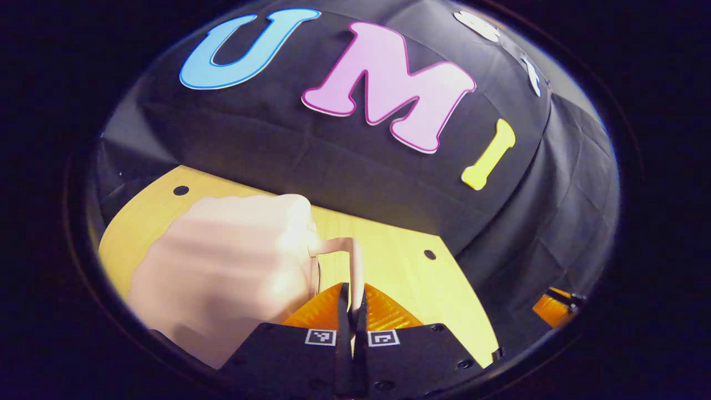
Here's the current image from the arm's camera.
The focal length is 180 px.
**Please report the distance between the lens and point 451,136.
A. 3.38 m B. 0.83 m C. 0.41 m D. 1.68 m**
C. 0.41 m

**Is point 307,160 located more distant from the camera compared to point 247,92?
A. No B. Yes**
B. Yes

**Is point 454,285 less than 1 m out from the lens?
A. No B. Yes**
B. Yes

**depth of point 209,153
A. 0.37 m B. 0.78 m C. 3.32 m D. 1.60 m**
A. 0.37 m

**Let me check the distance from point 454,285 to point 307,160.
A. 0.67 m B. 1.47 m**
A. 0.67 m

